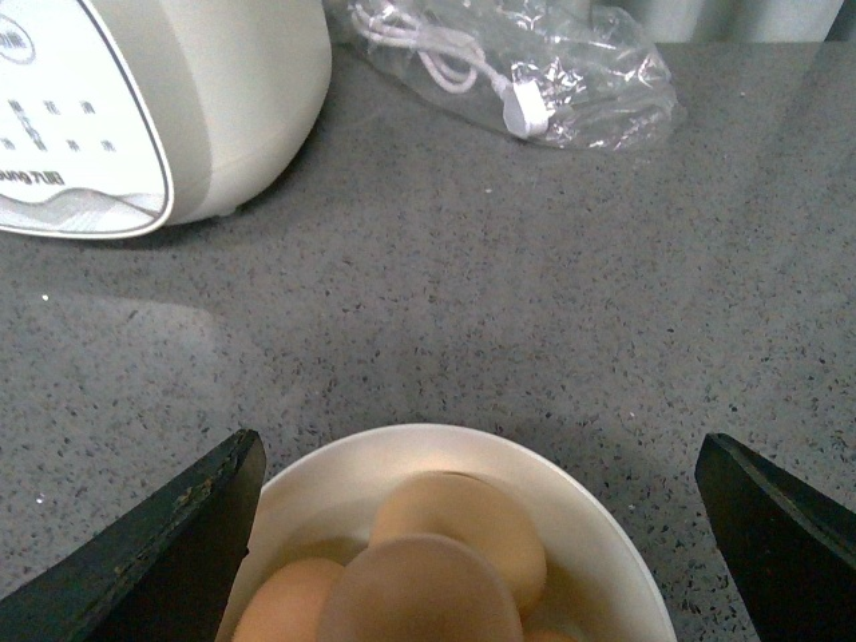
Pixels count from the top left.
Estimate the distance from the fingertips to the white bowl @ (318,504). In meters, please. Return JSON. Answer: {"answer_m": 0.072}
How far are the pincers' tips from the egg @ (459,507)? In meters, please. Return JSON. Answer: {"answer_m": 0.049}
